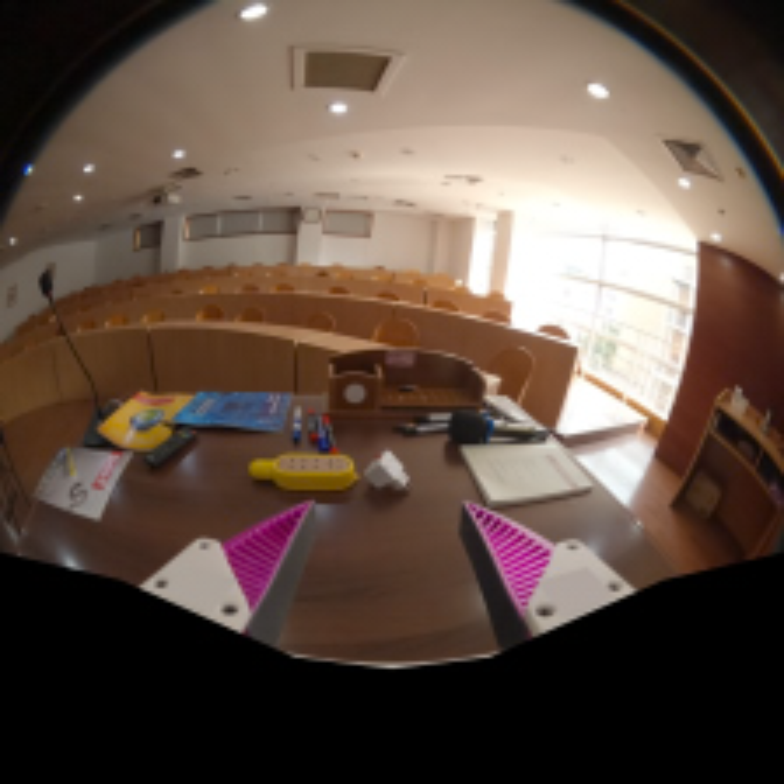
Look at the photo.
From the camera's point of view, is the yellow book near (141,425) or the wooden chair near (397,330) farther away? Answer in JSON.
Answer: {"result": "wooden chair"}
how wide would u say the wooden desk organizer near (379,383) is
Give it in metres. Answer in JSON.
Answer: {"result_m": 0.155}
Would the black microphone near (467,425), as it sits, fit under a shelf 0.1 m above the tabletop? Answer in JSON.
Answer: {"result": true}
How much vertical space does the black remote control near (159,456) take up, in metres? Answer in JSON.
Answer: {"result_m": 0.026}
